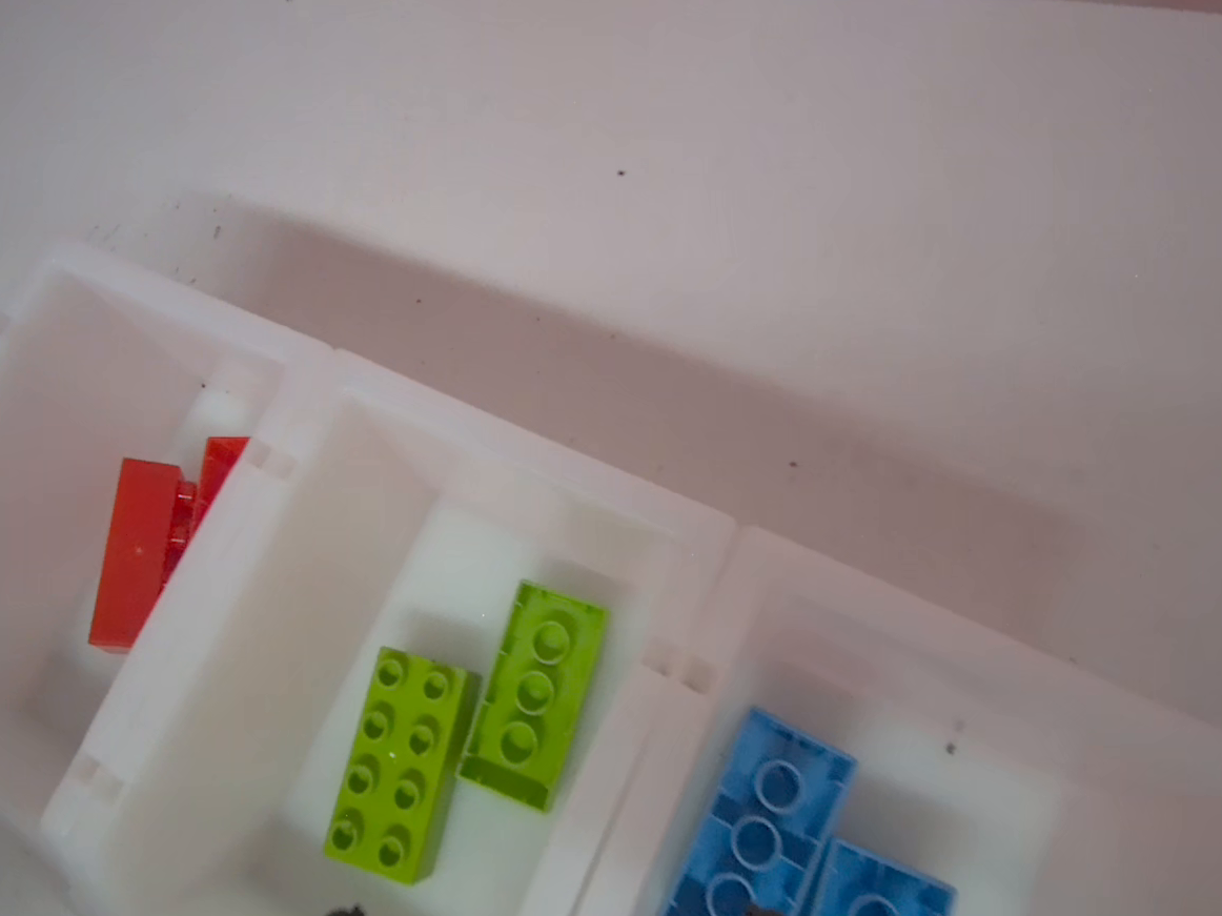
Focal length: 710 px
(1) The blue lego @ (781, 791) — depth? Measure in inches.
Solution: That's 7.8 in.
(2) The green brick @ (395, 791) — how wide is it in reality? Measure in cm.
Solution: About 3.4 cm, judging by the image.
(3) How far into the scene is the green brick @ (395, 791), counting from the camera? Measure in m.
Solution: Roughly 0.219 m.
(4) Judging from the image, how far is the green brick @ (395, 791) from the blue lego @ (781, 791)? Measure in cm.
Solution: Around 11.5 cm, point to point.
